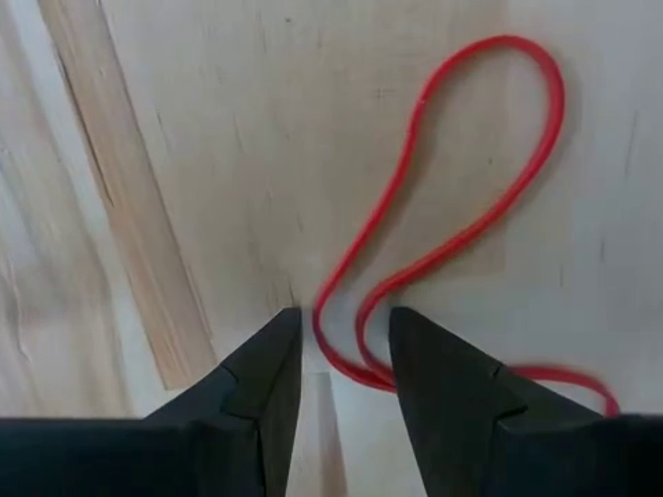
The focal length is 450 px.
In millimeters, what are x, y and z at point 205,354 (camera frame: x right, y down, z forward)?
(-33, 27, 113)

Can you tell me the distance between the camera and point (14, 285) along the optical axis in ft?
0.341

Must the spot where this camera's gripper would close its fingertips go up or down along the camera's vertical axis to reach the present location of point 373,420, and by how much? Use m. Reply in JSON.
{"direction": "down", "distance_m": 0.027}

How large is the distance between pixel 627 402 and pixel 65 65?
16.0 cm

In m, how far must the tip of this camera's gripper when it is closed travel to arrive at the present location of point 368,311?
0.006

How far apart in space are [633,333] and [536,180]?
5.1 cm

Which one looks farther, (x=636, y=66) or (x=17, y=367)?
(x=17, y=367)

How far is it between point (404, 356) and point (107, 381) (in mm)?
79

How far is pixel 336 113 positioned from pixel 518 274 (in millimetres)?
57

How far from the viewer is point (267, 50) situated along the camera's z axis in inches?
3.45

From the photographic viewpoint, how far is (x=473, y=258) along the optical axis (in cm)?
10.6

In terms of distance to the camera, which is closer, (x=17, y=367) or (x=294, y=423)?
(x=294, y=423)

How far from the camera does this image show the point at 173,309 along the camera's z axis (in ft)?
0.355

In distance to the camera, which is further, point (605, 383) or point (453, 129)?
point (605, 383)

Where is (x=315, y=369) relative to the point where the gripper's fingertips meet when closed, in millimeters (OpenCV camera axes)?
(-9, 11, 7)

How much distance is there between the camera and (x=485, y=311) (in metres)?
0.112

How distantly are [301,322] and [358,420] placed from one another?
35mm

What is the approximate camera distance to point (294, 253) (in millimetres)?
104

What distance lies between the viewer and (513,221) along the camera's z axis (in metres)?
0.103

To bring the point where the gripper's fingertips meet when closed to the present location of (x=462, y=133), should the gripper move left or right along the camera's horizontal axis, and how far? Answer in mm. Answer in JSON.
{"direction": "right", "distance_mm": 22}

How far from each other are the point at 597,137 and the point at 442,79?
0.118ft

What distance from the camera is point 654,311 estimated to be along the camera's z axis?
0.372ft

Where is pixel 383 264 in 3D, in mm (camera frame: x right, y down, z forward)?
(12, 4, 106)

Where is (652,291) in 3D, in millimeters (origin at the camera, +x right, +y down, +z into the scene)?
(78, 11, 111)

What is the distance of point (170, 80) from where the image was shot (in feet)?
0.292
